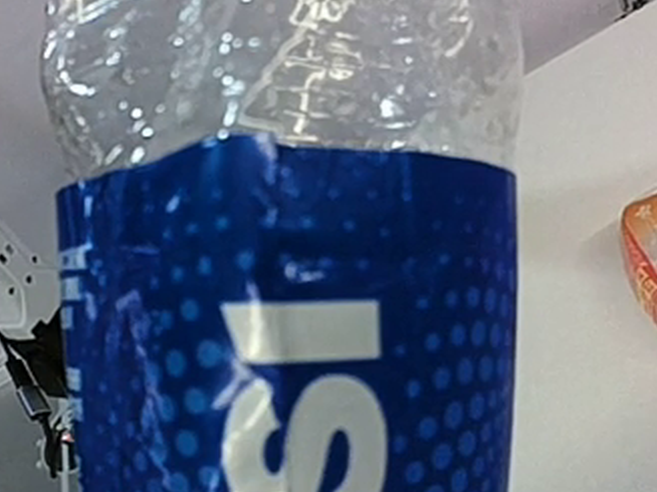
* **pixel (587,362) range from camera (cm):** 46
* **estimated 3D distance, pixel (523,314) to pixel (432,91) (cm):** 48
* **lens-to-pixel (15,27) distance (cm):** 62
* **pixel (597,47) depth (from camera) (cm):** 75
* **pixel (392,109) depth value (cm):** 6
